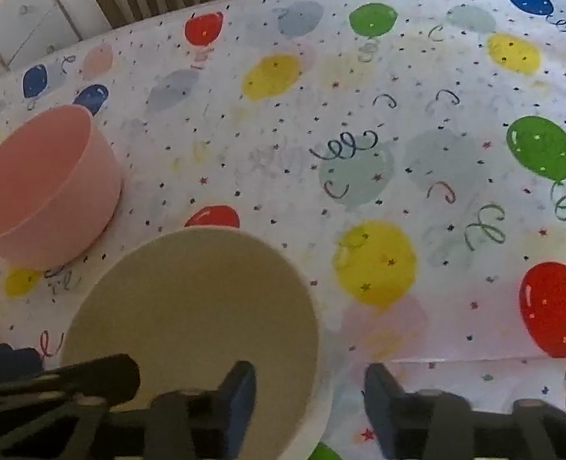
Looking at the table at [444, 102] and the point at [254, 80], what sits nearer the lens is the table at [444, 102].
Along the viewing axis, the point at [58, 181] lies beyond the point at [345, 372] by 4.4 inches.
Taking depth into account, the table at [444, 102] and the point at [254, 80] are 5.6 inches apart.
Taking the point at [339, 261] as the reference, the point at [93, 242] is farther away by 2.2 inches.
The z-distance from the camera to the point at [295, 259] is 9.4 inches.
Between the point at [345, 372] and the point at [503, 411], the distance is 2.9 inches.
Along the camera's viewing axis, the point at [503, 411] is 6.6 inches out.
